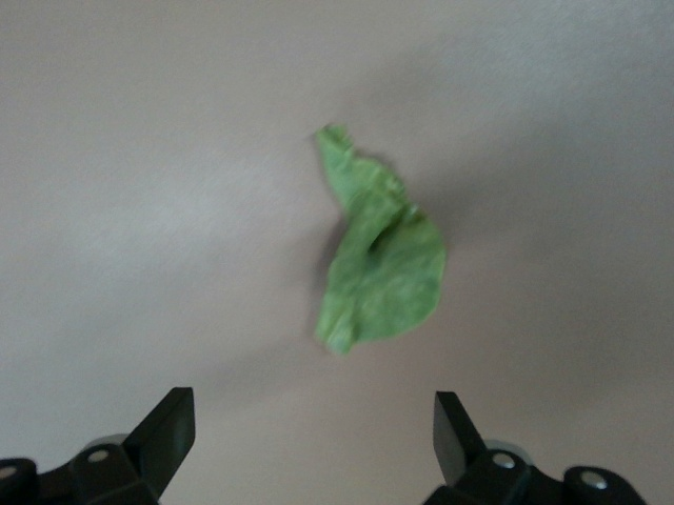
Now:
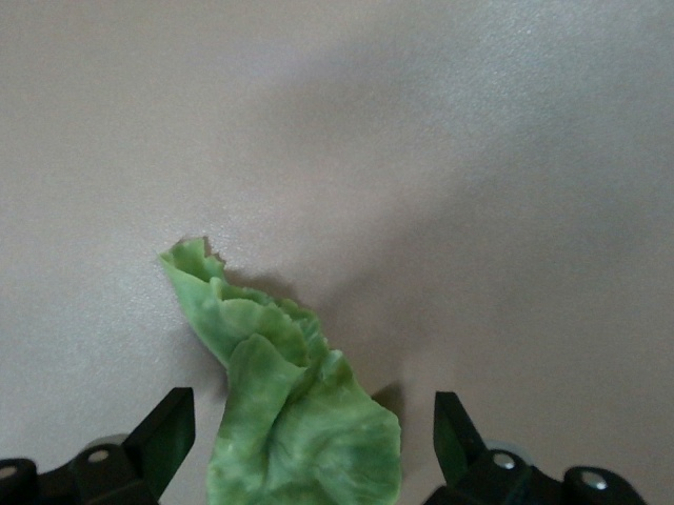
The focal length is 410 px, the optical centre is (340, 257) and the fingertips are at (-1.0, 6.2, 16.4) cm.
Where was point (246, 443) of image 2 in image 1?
[358, 249]
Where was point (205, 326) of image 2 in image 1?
[338, 178]
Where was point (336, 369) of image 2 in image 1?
[414, 216]
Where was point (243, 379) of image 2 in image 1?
[361, 211]
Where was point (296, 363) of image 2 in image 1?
[394, 204]
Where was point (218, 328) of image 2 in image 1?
[347, 180]
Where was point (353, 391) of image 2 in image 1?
[425, 225]
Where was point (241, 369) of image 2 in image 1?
[360, 205]
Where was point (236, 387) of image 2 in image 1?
[356, 215]
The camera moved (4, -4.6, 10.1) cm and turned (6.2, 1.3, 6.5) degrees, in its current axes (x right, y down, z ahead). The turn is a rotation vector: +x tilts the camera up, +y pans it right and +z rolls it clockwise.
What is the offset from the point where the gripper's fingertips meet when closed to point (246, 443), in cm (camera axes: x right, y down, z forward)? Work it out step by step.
Match in image 1: (358, 249)
Lens distortion: small
With the camera's turn undone = (358, 249) rotated by (-6.2, -1.3, -6.5) degrees = (350, 292)
Parallax in y = 292 - 443 = -151 px
Pixels from centre = 292 - 257 = 35 px
Depth = (focal length · move down - pixels from centre · move ahead) / parallax = (410 · (-4.6) - 35 · 10.1) / (-151) = (-1886 - 353.5) / (-151) = -2239.5 / (-151) = 14.8 cm
Right of the camera = (x - centre x) · depth / focal length = (246 - 340) · 14.8 / 410 = -3.4 cm
Down from the camera = (y - centre y) · depth / focal length = (443 - 257) · 14.8 / 410 = 6.7 cm
Offset = (right, down, depth) - fingertips = (-3.4, 6.7, 14.8) - (-1.0, 6.2, 16.4) = (-2.4, 0.5, -1.6) cm
Between the fingers? maybe
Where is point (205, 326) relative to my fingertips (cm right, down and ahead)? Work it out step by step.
Match in image 1: (338, 178)
Lens distortion: small
With the camera's turn undone = (338, 178) rotated by (-6.2, -1.3, -6.5) degrees = (322, 224)
Parallax in x = 322 - 205 = 117 px
Pixels from centre = 322 - 340 = -18 px
Depth = (focal length · move right - pixels from centre · move ahead) / parallax = (410 · 4 - (-18) · 10.1) / 117 = (1640 - (-181.8)) / 117 = 1821.8 / 117 = 15.6 cm
Right of the camera = (x - centre x) · depth / focal length = (205 - 340) · 15.6 / 410 = -5.1 cm
Down from the camera = (y - centre y) · depth / focal length = (326 - 257) · 15.6 / 410 = 2.6 cm
Offset = (right, down, depth) - fingertips = (-5.1, 2.6, 15.6) - (-1.0, 6.2, 16.4) = (-4.1, -3.6, -0.8) cm
Between the fingers? no
